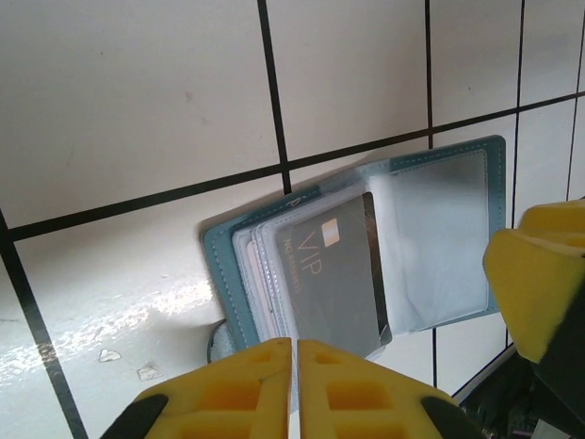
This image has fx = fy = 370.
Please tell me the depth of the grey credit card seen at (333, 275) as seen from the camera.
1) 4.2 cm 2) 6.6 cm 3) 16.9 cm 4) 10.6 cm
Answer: 3
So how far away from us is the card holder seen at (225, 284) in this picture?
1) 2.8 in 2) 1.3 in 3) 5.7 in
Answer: 3
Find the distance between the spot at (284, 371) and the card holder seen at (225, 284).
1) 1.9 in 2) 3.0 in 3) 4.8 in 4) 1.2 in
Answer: 2
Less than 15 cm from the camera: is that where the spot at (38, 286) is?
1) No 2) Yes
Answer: 2
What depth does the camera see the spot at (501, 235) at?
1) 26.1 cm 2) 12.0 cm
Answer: 2
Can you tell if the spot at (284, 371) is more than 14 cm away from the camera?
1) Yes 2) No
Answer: 2
